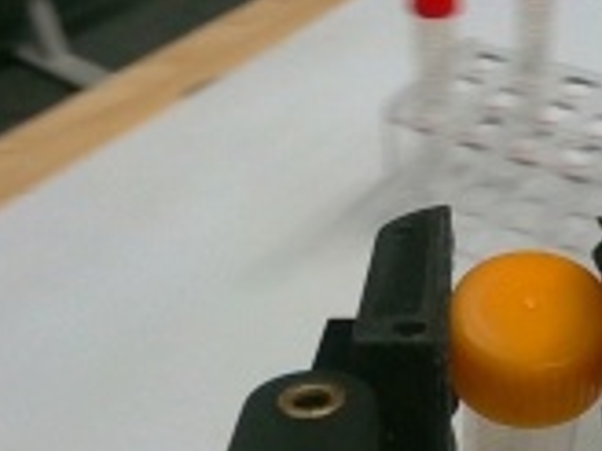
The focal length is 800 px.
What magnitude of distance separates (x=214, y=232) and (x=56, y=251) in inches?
3.06

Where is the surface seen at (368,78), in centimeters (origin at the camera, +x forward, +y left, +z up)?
(52.3, -4.5, 9.5)

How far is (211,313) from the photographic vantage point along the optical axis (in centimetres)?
37.5

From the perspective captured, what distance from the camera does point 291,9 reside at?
0.661m

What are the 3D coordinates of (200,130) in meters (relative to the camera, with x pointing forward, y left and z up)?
(0.501, 0.058, 0.057)

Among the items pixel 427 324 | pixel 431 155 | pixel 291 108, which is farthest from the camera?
pixel 291 108

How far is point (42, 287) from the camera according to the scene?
1.335 feet

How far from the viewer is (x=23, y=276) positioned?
416 mm

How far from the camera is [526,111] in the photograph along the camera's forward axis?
1.131 ft

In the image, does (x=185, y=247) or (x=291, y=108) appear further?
(x=291, y=108)

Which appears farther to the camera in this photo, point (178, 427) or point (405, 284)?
point (178, 427)

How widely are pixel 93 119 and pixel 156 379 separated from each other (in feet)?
0.866

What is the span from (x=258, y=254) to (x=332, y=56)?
0.203 m

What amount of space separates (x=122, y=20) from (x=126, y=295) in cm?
188.9

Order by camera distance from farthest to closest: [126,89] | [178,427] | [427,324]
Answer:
[126,89] → [178,427] → [427,324]

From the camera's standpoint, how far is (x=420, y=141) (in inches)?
13.93

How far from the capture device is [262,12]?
2.177 feet

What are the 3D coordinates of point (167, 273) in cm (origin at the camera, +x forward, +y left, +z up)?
(40.1, 6.2, -2.3)

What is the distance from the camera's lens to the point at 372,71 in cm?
53.1

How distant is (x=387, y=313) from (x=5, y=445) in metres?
0.292

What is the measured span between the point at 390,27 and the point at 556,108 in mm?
249

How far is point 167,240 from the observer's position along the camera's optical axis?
421 mm

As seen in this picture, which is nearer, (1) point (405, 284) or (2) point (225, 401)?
(1) point (405, 284)
